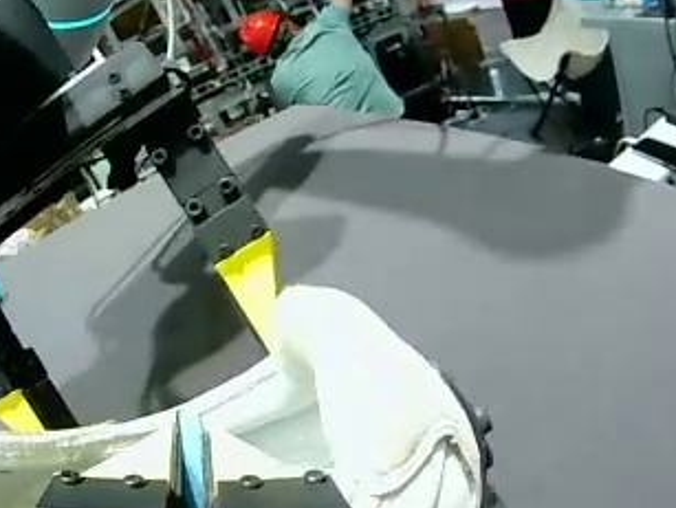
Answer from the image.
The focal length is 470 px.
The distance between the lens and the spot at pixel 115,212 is 71.2 cm.
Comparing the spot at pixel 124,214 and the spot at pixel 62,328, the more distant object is the spot at pixel 124,214.
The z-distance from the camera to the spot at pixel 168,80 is 13.4 cm.
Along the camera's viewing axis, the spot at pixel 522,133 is 227.8 cm out.
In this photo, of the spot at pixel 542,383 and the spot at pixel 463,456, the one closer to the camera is the spot at pixel 463,456.
